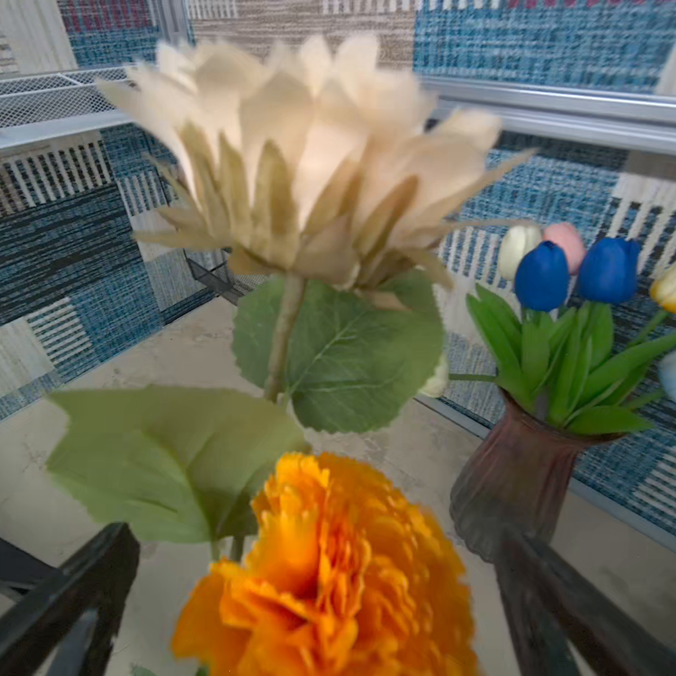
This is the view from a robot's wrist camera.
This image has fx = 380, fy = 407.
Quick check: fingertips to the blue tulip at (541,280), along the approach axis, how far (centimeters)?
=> I'd say 17.7 cm.
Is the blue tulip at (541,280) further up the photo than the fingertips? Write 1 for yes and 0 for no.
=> 1.
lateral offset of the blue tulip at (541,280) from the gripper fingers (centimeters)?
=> 15.2 cm right.
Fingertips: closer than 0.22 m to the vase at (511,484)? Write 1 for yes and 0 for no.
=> 0
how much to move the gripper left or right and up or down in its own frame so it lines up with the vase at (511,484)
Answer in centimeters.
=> The gripper should go 18.4 cm right and 18.8 cm down.
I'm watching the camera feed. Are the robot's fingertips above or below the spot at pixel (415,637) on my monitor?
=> The robot's fingertips appear above the spot at pixel (415,637) in the photo.
